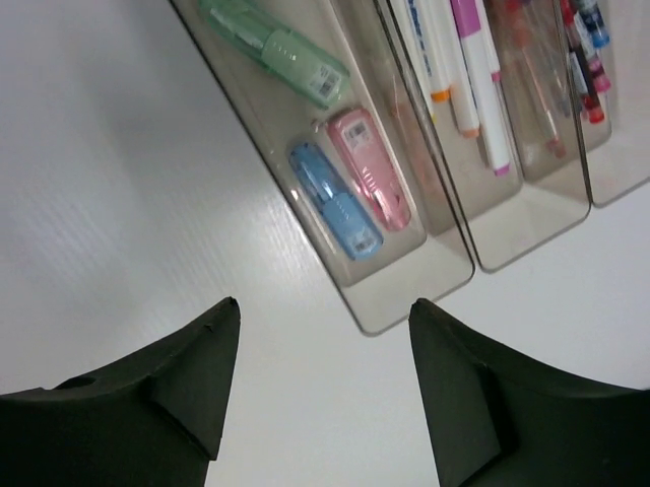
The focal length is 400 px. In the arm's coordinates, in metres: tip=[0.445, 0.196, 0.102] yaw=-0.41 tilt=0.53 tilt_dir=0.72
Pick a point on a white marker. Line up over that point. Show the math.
White marker: pixel (479, 81)
Where the gripper would land: (280, 214)
Error right in the image ≈ 0.121 m
Error up in the image ≈ 0.080 m
Image right, in the arm's axes = (cos(yaw), sin(yaw)) = (cos(-0.41), sin(-0.41)) = (0.917, -0.399)
Image up, in the arm's axes = (-sin(yaw), cos(yaw)) = (0.399, 0.917)
Move = error right × image right + error up × image up = 0.121 × (0.917, -0.399) + 0.080 × (0.399, 0.917) = (0.143, 0.025) m
Goal = tip + move = (0.445, 0.196) + (0.143, 0.025) = (0.588, 0.221) m
Distance to move = √(0.143² + 0.025²) = 0.145 m
Already lined up (within 0.02 m)? 0.145 ≥ 0.02, so no
